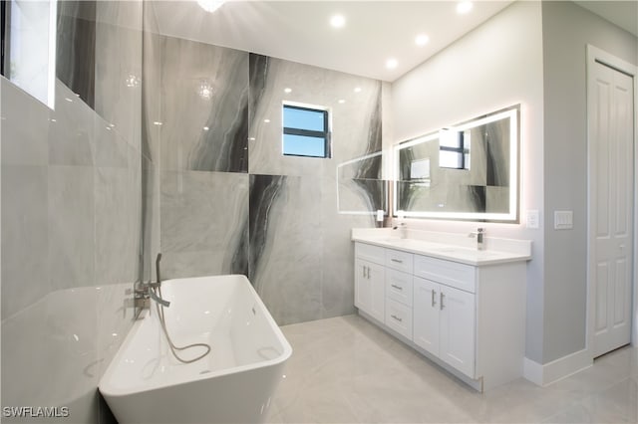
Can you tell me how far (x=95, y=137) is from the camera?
32.2 inches

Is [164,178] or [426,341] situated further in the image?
[164,178]

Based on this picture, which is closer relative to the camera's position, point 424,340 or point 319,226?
point 424,340

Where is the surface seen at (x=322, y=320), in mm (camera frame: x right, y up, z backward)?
(40, -1264, -2965)

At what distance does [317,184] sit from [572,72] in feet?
7.80

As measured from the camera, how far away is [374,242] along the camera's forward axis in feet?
9.07

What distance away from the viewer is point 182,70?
8.30 feet

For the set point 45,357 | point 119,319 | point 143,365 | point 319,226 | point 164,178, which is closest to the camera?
point 45,357

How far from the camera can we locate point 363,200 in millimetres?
3250

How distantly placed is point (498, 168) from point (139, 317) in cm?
284

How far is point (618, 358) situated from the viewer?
2145 mm

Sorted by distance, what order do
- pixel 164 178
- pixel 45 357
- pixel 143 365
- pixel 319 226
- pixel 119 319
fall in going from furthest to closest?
1. pixel 319 226
2. pixel 164 178
3. pixel 143 365
4. pixel 119 319
5. pixel 45 357

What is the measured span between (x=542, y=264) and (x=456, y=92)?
5.70 feet

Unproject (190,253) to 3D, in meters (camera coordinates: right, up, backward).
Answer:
(-1.28, -0.41, -2.55)

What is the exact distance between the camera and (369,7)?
2.09 meters

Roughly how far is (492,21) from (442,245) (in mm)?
2019

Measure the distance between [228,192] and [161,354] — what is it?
1.51 meters

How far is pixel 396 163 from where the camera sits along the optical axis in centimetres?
340

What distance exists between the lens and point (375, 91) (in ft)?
11.0

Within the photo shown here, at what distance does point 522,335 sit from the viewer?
1.92m

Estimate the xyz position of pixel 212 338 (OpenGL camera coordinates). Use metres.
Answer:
(-0.92, -1.10, -2.22)

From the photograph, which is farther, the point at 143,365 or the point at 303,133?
the point at 303,133

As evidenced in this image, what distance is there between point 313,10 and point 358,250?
94.5 inches
